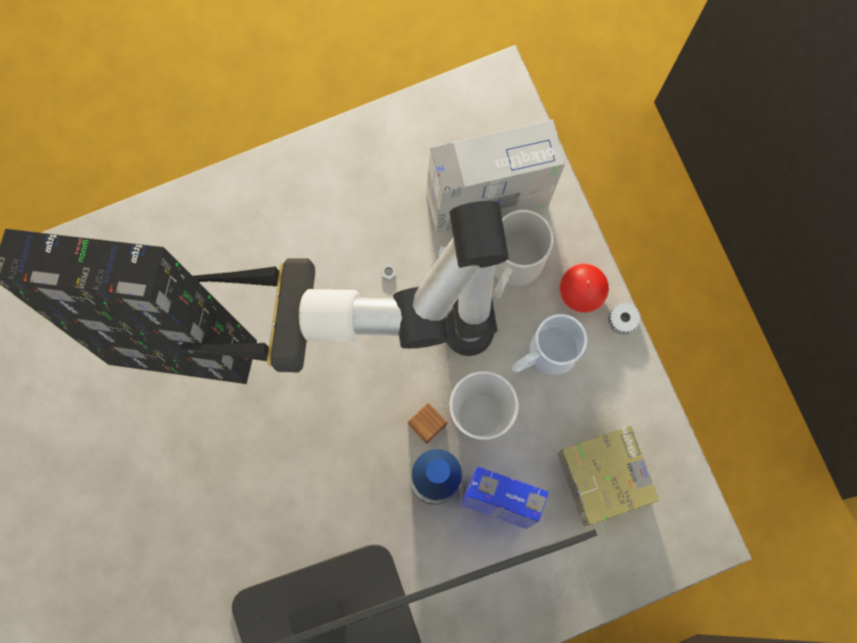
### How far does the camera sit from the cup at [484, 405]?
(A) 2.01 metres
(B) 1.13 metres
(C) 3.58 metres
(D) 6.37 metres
(A) 2.01 metres

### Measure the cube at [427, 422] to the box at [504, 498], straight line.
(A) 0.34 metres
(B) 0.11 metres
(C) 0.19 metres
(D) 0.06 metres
(C) 0.19 metres

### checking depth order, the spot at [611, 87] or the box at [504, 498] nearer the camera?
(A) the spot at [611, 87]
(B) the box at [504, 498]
(B) the box at [504, 498]

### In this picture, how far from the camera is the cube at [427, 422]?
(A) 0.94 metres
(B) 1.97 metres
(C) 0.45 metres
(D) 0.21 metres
(B) 1.97 metres

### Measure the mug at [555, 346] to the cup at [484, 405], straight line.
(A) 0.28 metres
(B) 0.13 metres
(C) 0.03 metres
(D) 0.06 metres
(B) 0.13 metres

